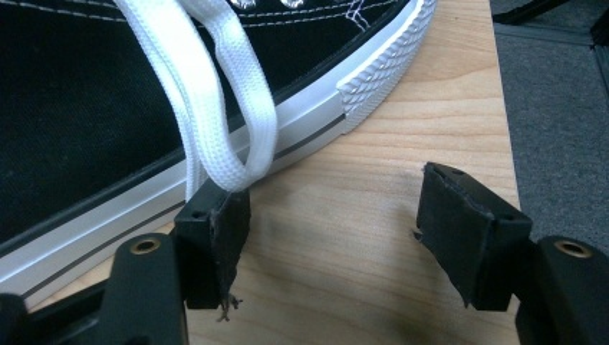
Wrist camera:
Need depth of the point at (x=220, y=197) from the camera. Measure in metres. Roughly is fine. Estimated at 0.08 m.
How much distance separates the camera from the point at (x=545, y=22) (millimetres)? It's about 1057 mm away.
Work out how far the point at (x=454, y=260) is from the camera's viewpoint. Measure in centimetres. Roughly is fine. Roughly 8 cm from the viewpoint.
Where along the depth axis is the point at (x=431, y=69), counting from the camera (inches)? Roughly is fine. About 7 in from the camera.
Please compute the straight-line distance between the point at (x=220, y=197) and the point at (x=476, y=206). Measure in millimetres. About 62 mm apart.
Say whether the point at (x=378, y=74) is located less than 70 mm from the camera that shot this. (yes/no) no
